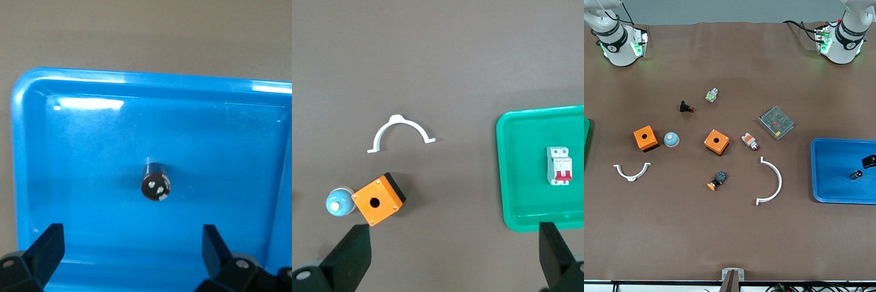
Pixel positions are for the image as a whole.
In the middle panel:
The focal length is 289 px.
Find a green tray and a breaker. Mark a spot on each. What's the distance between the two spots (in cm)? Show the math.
Green tray: at (575, 110), depth ≈ 60.6 cm
Breaker: at (559, 166), depth ≈ 57.3 cm
Gap across the image ≈ 12.1 cm
Depth gap = 60.6 - 57.3 = 3.3 cm
Straight-line distance = sqrt(gap across the image^2 + depth gap^2) = sqrt(12.1^2 + 3.3^2) = 12.5 cm
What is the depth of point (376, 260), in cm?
66.7
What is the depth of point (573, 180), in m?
0.64
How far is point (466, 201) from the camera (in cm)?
64.9
